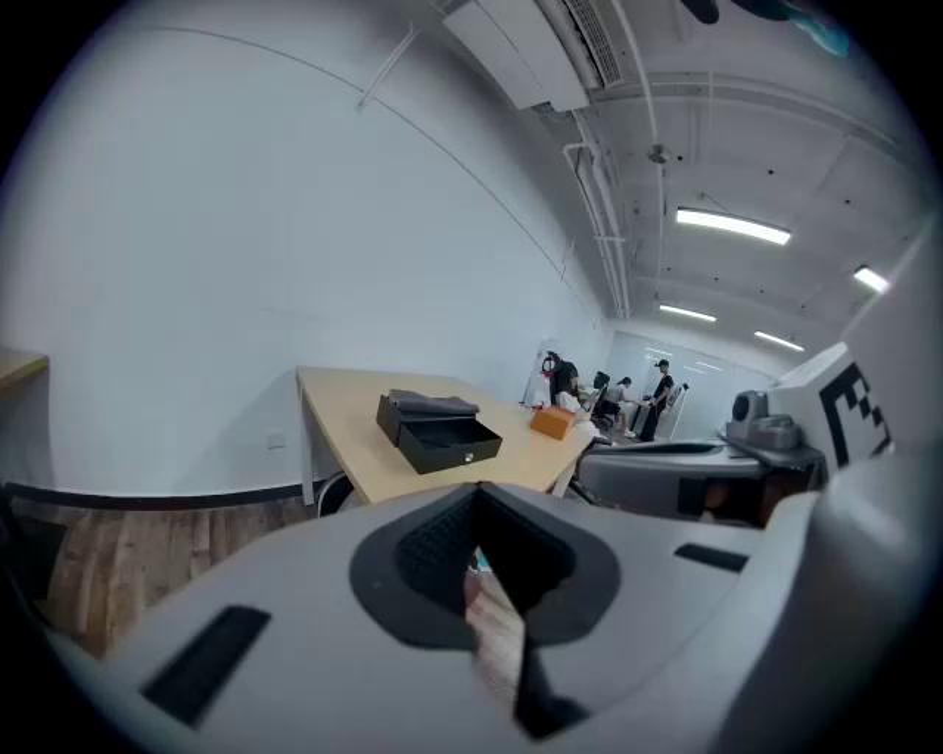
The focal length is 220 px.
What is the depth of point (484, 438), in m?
0.60
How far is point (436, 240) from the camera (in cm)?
116.1
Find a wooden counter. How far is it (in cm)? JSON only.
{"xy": [346, 420], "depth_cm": 54.0}
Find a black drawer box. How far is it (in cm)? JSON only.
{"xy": [436, 429], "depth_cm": 57.7}
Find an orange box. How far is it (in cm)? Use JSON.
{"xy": [553, 423], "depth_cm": 81.2}
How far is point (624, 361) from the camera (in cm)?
429.6
